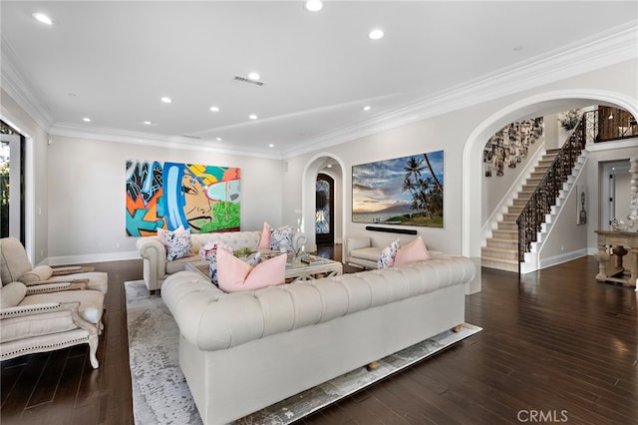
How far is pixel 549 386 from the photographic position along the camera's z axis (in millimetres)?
2141

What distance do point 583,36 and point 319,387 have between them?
421cm

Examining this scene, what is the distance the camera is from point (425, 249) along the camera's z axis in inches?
126

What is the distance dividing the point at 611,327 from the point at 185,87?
5.99 m

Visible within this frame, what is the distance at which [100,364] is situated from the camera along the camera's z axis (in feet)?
8.13

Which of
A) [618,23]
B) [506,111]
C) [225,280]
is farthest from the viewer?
[506,111]

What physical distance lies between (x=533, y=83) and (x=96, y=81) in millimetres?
5786

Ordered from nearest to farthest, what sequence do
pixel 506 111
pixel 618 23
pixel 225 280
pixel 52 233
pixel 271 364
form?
pixel 271 364 < pixel 225 280 < pixel 618 23 < pixel 506 111 < pixel 52 233

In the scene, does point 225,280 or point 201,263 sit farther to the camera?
point 201,263

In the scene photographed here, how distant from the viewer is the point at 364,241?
6031 mm

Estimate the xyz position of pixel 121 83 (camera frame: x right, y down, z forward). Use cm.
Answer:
(-278, -182, 418)

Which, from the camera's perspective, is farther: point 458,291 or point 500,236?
point 500,236

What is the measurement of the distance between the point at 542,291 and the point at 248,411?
461cm

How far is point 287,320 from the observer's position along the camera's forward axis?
5.86 ft

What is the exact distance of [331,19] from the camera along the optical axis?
2.74 m

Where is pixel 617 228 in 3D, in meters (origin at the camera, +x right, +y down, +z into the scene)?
(5.16, 0.28, 5.13)

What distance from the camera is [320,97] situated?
15.4 ft

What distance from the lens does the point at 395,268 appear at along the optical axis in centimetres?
252

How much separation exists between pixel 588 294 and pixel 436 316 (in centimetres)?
317

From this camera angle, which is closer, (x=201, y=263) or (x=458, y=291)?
(x=458, y=291)

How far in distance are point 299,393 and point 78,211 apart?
22.7 feet

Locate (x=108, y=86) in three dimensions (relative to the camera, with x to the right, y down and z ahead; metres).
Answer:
(-3.04, -1.82, 4.28)

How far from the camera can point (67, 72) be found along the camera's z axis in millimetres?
3842
